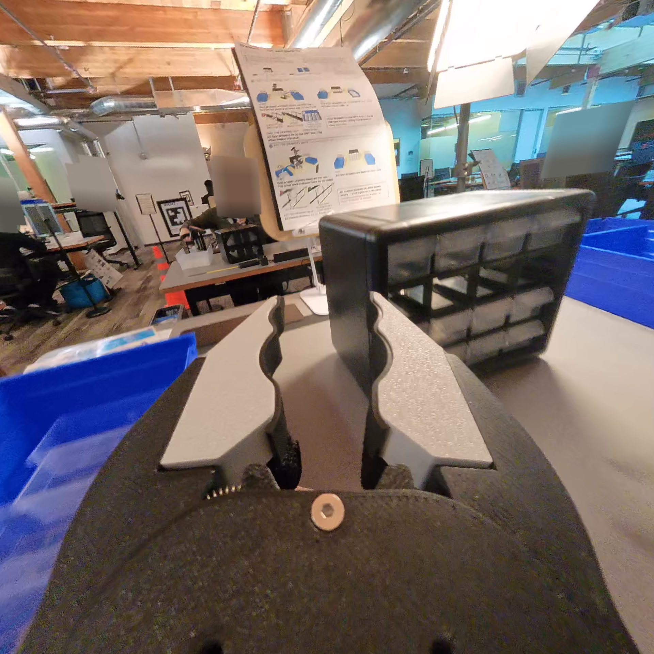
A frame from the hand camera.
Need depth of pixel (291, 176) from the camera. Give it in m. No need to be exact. 0.58 m from the camera.
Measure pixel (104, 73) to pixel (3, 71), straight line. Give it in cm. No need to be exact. They're about 133 cm apart.
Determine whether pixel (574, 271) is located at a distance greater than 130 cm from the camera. No.
